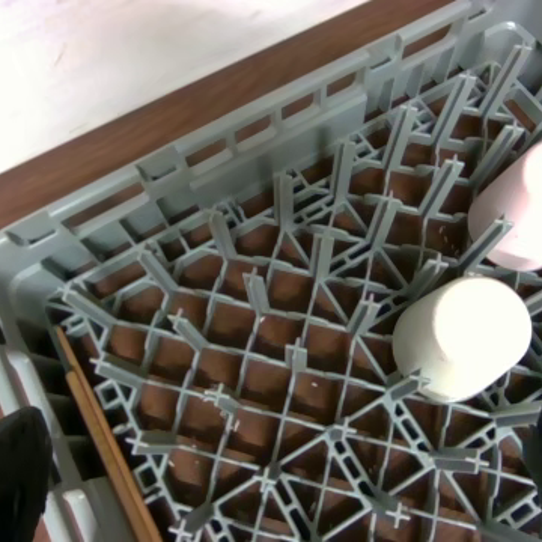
Which direction, left or right, aligns the end effector with the grey rack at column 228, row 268? left
Is it a move to the right to line the TCP up with the white cup at column 461, row 331? Yes or no? yes
Figure out the distance from the fingertips to the chopstick. about 287mm
